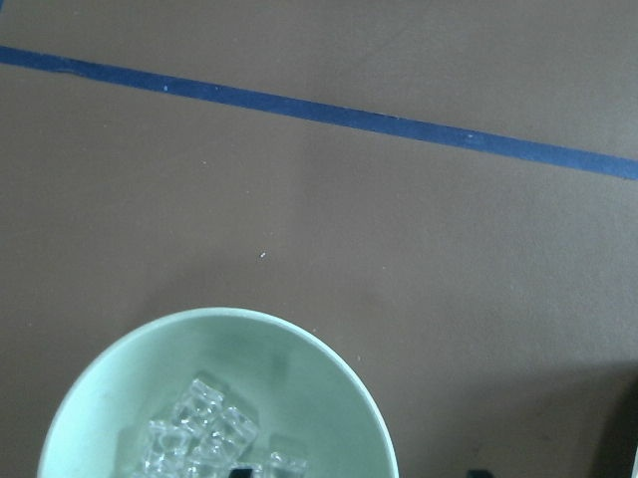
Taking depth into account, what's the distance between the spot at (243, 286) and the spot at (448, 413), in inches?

~5 inches

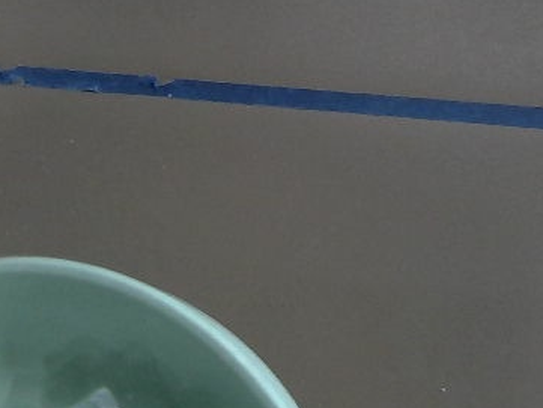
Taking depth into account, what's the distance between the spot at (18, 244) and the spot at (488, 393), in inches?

~9 inches

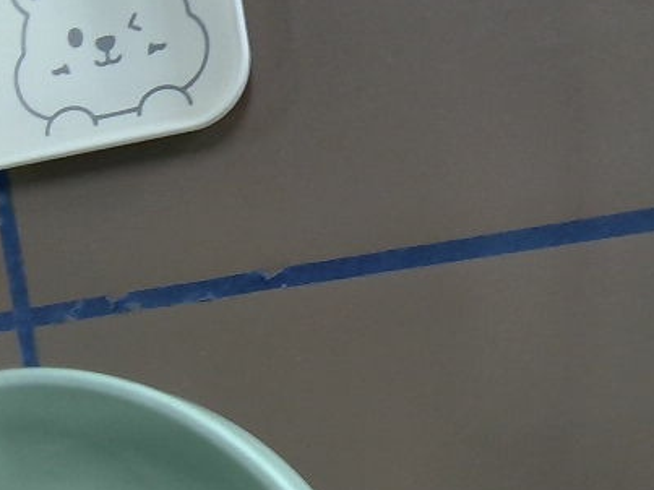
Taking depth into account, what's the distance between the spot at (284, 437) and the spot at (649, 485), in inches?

~6 inches

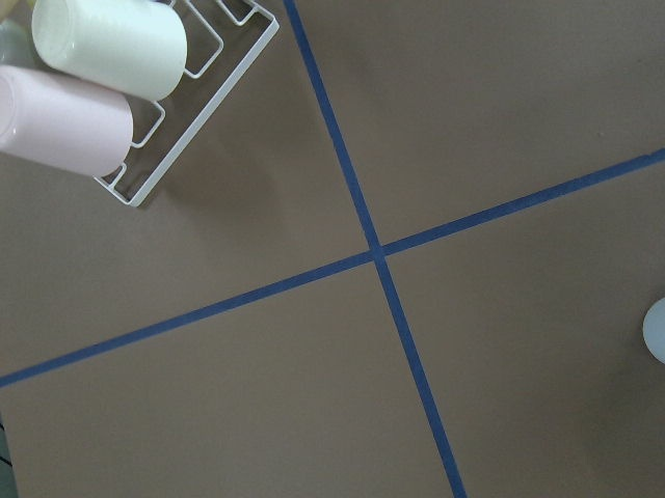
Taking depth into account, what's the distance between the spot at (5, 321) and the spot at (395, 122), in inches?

~17 inches

